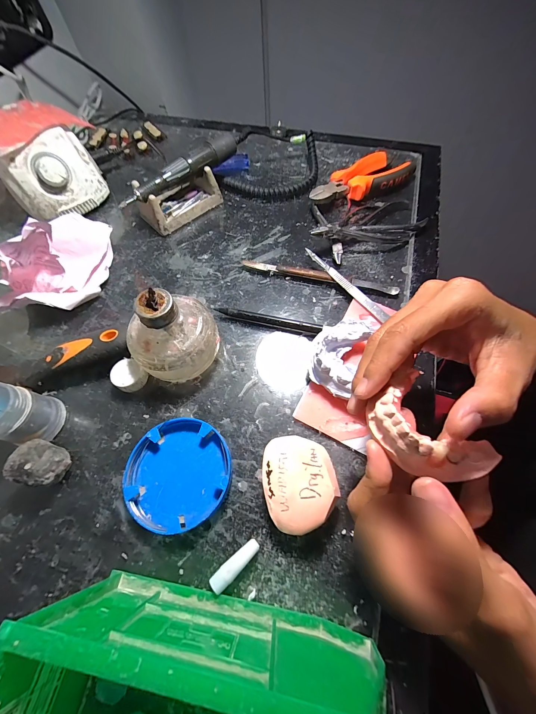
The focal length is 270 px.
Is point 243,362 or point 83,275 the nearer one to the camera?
point 243,362

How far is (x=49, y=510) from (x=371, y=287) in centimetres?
35.3

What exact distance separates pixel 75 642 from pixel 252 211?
407 mm

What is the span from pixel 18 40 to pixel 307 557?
74.5 cm

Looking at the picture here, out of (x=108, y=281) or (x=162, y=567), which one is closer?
(x=162, y=567)

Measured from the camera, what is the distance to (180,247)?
0.339 m

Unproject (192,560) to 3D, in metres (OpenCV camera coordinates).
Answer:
(-0.054, 0.145, 0.192)

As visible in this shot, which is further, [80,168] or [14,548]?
[80,168]

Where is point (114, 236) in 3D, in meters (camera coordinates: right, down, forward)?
(-0.201, -0.159, 0.354)

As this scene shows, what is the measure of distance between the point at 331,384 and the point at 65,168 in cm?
40.7

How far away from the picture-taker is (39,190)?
32.6 centimetres

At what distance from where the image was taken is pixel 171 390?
25.1 centimetres

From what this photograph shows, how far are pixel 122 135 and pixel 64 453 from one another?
0.513 m

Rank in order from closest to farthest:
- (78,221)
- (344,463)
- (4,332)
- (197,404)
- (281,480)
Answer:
(281,480)
(344,463)
(197,404)
(4,332)
(78,221)

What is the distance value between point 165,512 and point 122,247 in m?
0.312

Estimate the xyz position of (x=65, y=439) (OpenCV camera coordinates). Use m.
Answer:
(-0.176, 0.072, 0.235)

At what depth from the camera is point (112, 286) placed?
1.024 feet

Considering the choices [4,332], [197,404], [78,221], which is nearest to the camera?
[197,404]

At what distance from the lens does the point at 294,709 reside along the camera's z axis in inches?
3.85

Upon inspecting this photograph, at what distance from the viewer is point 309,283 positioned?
0.986ft

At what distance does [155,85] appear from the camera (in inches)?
19.74

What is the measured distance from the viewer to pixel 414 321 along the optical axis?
0.147 meters

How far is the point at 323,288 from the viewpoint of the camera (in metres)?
0.299
